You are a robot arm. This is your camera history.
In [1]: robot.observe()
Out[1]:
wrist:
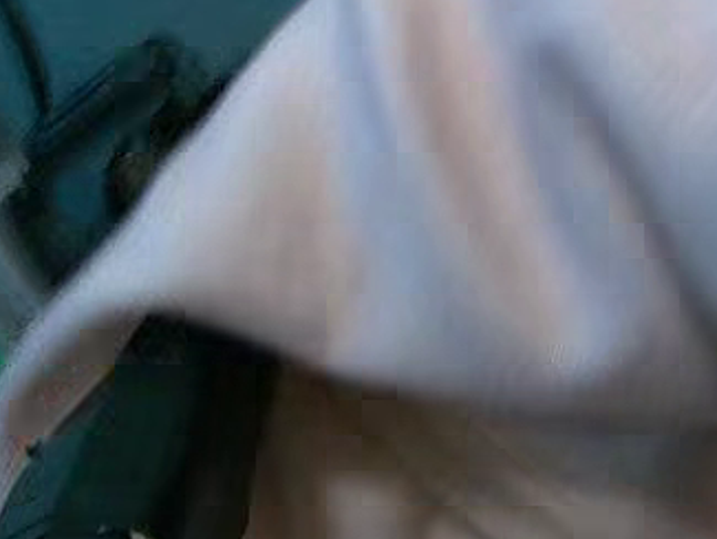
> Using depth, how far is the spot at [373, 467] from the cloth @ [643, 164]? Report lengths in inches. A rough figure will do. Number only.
2
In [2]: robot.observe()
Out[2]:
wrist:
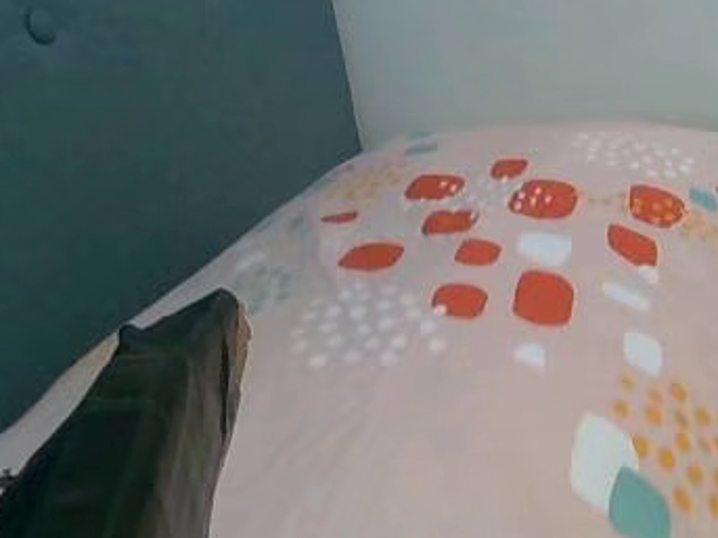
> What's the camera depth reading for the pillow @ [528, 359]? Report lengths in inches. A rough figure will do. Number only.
12
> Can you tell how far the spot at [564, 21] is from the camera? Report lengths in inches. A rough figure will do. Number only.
33
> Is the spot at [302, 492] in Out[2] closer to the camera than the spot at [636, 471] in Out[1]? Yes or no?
No
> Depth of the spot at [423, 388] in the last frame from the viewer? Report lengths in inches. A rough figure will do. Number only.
12
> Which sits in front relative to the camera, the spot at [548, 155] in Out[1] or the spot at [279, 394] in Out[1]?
spot at [548, 155] in Out[1]
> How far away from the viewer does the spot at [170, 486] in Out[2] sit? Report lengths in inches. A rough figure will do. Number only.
3
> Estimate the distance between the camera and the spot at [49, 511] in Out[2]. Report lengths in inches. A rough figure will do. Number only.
3
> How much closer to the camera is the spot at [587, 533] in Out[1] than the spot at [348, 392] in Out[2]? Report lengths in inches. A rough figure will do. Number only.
9
